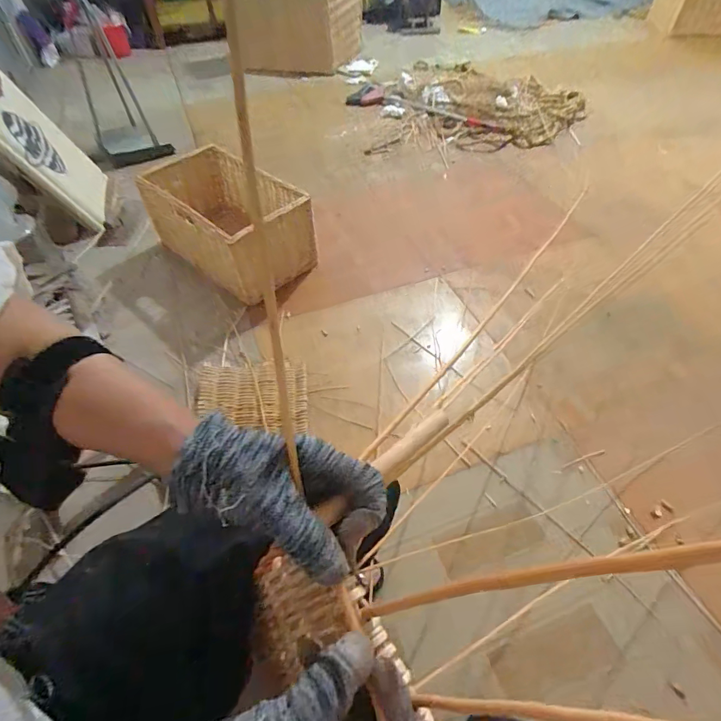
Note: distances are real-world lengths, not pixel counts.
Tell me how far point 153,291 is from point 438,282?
0.837 metres

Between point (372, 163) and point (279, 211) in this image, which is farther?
point (372, 163)

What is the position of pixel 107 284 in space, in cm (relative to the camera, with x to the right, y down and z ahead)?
(-73.4, -22.0, 123.9)

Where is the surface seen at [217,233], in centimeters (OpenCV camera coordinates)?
(-33.6, -29.8, 100.1)

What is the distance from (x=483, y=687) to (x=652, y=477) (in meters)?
0.519

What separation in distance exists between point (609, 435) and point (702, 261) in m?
0.817

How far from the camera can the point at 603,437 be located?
942mm

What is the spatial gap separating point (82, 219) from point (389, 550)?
52.09 inches

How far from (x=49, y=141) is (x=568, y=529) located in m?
1.687

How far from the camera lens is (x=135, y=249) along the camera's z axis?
136.2cm

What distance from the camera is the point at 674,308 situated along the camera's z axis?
4.143 feet

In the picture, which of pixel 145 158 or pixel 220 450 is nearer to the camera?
pixel 220 450

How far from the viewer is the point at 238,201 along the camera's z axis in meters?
1.407

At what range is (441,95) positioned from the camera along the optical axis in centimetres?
195.4

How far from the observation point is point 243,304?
1.214m

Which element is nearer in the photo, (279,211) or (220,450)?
(220,450)

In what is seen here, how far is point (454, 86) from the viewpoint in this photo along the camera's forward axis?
2.031m

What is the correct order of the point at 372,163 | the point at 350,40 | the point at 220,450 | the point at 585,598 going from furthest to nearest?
1. the point at 350,40
2. the point at 372,163
3. the point at 585,598
4. the point at 220,450

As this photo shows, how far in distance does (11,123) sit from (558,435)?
63.47 inches

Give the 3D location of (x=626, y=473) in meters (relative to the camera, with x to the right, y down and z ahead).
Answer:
(0.540, 0.231, 0.869)

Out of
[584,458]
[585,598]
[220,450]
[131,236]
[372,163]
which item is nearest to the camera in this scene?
[220,450]

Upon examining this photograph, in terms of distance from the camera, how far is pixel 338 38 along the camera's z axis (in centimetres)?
227.9

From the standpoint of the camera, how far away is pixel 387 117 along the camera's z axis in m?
1.876
